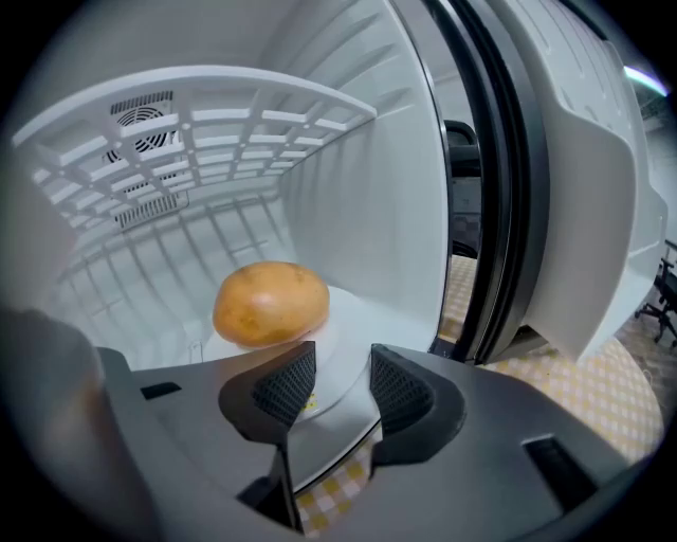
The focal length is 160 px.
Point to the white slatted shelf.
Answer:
(202,111)

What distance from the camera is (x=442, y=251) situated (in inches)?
3.94

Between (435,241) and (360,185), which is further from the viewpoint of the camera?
(360,185)

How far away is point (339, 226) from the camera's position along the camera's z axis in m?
0.163

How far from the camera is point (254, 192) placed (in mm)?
182

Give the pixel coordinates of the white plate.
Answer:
(354, 324)

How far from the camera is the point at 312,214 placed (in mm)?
183

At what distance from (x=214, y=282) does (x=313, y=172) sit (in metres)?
0.174

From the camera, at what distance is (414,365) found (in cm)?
6.9

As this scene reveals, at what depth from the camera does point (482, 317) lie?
0.097 metres

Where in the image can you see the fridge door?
[577, 201]

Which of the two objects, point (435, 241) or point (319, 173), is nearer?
point (435, 241)

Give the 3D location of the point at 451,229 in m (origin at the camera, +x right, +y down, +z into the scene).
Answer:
(0.077, -0.026, 0.096)

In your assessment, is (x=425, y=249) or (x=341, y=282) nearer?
(x=425, y=249)

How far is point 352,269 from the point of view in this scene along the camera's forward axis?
0.578ft

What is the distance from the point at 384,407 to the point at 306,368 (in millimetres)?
57

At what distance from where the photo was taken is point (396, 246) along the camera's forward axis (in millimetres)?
125

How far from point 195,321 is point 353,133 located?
0.859 feet

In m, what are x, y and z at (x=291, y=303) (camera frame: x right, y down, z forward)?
(-0.035, 0.026, 0.111)

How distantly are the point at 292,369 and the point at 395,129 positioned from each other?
0.159 m
